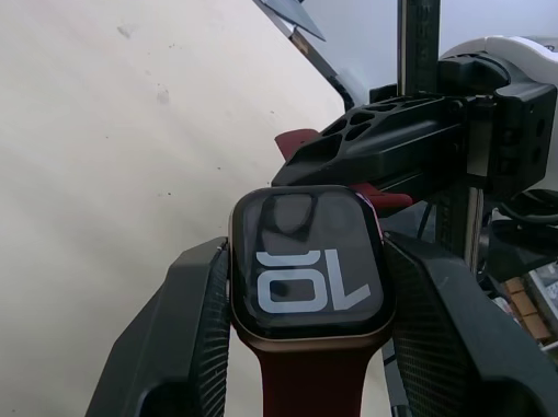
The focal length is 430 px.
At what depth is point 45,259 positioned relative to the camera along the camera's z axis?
0.155m

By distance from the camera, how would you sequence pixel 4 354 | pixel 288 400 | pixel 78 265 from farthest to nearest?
1. pixel 78 265
2. pixel 4 354
3. pixel 288 400

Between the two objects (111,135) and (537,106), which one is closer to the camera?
(537,106)

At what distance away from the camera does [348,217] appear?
10.2cm

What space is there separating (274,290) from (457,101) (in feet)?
0.309

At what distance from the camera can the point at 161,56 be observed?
12.62 inches

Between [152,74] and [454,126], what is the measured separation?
0.221 meters

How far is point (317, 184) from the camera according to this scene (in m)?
0.120

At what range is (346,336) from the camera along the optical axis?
0.275 ft

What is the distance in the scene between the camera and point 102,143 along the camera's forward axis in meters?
0.214

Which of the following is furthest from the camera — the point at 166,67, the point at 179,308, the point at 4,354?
the point at 166,67

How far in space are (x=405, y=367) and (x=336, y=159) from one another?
57mm

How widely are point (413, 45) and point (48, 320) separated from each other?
0.158m

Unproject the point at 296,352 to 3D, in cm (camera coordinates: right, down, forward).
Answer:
(0.3, 2.9, 8.6)

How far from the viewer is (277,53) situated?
1.919 feet

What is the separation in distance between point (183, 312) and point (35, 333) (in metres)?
0.096

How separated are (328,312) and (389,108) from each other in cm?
7.9

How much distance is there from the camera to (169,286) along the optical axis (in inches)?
2.99

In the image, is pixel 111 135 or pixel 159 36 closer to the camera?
pixel 111 135

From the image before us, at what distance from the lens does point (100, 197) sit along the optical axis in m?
0.193

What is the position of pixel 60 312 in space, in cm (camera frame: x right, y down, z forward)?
(-7.6, 3.6, 14.7)

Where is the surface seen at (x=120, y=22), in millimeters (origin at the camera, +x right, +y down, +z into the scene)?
(-115, -134, 304)
